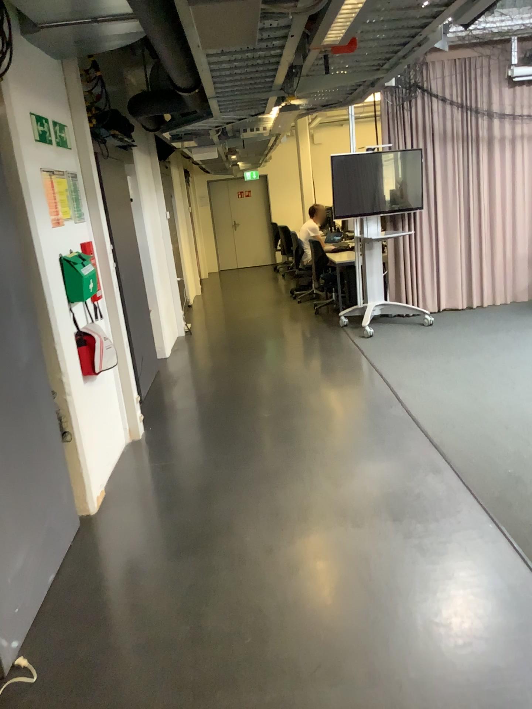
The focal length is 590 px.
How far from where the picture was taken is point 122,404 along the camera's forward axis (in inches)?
158

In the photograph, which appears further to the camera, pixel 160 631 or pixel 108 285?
pixel 108 285

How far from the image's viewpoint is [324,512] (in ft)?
9.73

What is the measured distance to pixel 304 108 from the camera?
3.91 meters

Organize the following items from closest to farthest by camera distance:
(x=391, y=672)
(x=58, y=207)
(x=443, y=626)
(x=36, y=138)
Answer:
(x=391, y=672) → (x=443, y=626) → (x=36, y=138) → (x=58, y=207)

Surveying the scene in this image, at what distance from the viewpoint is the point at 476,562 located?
2.46 metres

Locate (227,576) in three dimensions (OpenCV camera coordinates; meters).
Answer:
(-0.16, 0.99, 2.54)

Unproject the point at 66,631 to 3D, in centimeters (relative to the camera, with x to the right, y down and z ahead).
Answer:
(-78, 113, 232)

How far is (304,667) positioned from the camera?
2.01m

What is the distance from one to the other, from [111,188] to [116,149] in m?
0.40

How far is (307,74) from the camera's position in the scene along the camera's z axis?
113 inches

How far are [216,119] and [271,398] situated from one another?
2.13 m

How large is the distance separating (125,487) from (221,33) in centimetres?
253

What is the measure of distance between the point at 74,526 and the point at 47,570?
16.2 inches

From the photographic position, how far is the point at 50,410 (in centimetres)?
274

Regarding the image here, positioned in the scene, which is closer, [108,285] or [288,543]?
[288,543]

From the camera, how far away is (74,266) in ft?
10.7

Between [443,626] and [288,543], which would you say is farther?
[288,543]

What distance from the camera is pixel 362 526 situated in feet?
9.20

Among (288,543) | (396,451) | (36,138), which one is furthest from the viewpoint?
(396,451)

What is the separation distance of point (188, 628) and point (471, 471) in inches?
68.8

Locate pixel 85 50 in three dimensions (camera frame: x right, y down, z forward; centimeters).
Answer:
(-101, -167, 331)

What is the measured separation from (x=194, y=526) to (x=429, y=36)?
8.36 ft
